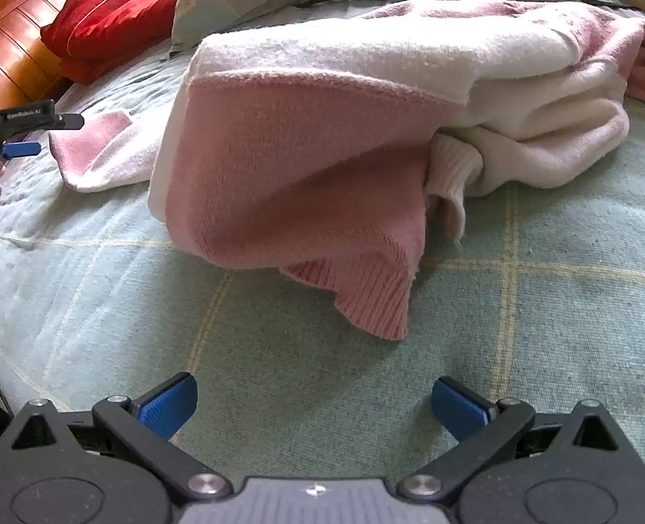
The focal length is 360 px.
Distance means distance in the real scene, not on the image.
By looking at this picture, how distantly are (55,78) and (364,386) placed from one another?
151.9cm

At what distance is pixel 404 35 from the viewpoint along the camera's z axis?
11.4 centimetres

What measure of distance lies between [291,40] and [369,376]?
14.6 cm

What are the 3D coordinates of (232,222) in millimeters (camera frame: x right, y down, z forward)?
(-36, -16, 143)

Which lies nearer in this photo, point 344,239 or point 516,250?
point 344,239

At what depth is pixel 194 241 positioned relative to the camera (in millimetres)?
144

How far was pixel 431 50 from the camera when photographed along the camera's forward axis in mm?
109

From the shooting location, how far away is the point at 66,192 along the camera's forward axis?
1.313ft

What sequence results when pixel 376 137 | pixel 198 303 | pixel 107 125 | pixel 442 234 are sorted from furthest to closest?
pixel 107 125 > pixel 198 303 > pixel 442 234 > pixel 376 137

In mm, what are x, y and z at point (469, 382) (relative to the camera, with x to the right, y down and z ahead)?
(65, 52, 145)

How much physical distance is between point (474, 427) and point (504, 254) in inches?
4.07

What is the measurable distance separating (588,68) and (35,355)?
1.623 ft

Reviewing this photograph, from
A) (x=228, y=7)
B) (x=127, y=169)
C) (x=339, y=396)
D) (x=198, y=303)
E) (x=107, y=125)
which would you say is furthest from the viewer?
(x=228, y=7)

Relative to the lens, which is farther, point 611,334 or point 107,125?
point 107,125

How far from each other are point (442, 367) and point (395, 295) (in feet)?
0.13

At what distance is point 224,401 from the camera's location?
0.581 feet

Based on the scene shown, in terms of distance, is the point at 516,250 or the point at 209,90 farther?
the point at 516,250

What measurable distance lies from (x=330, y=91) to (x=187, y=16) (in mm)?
670

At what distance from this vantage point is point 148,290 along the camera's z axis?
0.24m

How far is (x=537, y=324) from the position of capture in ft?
0.48

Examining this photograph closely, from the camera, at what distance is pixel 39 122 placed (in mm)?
248

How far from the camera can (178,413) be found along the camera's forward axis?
0.362ft

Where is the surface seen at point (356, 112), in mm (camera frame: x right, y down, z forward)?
(12, -52, 119)
